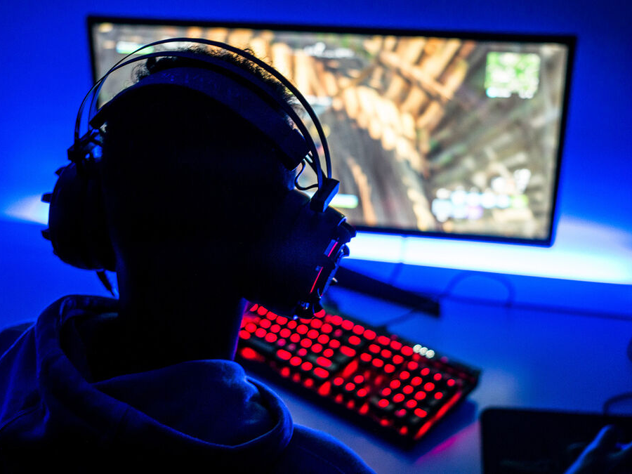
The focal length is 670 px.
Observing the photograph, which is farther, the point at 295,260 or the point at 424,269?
the point at 424,269

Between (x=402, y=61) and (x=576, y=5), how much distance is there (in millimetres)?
349

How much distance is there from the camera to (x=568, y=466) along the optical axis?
2.86 feet

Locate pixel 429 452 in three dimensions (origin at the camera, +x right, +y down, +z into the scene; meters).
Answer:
(0.15, 0.29, 0.90)

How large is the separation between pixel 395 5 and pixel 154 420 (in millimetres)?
1009

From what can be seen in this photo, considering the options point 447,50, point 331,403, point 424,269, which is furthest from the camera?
point 424,269

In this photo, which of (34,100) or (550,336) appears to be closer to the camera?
(550,336)

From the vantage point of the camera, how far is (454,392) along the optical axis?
3.22 ft

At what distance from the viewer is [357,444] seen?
906 mm

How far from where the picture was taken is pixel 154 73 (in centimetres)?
59

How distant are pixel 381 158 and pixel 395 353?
386 millimetres

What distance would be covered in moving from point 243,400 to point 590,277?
99 cm

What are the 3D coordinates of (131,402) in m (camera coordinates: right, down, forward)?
(-0.16, 0.14, 0.57)

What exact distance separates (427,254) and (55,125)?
883mm

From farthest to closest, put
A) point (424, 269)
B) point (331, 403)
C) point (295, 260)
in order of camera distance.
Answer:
1. point (424, 269)
2. point (331, 403)
3. point (295, 260)

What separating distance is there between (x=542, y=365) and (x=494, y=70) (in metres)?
0.50

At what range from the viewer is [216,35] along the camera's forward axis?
1.20m

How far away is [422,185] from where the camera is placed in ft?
4.20

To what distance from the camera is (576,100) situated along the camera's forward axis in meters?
1.30

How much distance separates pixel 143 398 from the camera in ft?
1.88

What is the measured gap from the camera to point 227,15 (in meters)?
1.36

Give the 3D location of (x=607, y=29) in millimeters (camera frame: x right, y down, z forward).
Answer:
(531, -380, 1249)
